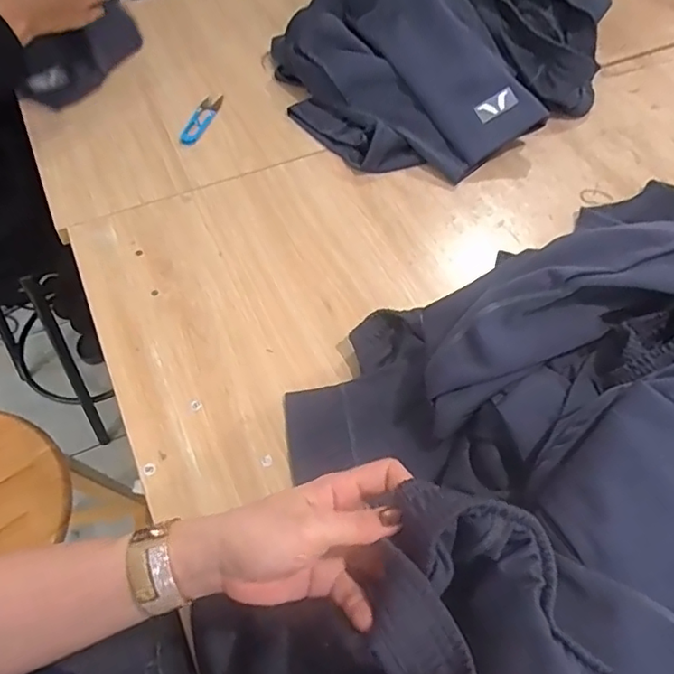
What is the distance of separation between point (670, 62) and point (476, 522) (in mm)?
914

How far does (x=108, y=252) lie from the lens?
0.669m

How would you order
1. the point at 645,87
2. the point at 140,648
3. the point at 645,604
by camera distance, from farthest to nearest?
1. the point at 645,87
2. the point at 140,648
3. the point at 645,604

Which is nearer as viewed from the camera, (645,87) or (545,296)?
(545,296)

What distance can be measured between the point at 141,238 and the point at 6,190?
226mm

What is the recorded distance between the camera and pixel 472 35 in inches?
31.00

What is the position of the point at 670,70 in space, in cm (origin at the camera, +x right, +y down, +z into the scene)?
(51.8, -41.7, 90.9)

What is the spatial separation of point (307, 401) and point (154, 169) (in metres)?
0.438

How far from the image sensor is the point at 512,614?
32.6cm

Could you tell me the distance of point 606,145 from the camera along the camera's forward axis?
0.823 meters

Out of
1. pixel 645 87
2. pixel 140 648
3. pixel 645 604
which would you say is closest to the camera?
pixel 645 604

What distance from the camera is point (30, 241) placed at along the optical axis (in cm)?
82.8

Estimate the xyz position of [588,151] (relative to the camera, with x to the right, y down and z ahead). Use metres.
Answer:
(0.352, -0.262, 0.816)

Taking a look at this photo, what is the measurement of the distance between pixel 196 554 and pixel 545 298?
33.2cm

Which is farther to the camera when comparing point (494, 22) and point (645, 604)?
point (494, 22)

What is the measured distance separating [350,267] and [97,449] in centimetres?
94.8

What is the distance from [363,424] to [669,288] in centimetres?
27.6

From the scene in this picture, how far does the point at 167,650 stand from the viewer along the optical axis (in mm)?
439

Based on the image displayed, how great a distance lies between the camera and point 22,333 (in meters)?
1.423

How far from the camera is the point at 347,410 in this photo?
0.549 metres

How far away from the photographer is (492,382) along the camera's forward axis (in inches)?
18.88

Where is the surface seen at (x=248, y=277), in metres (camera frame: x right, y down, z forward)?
(-0.104, -0.069, 0.653)

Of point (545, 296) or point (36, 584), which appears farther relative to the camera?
point (545, 296)
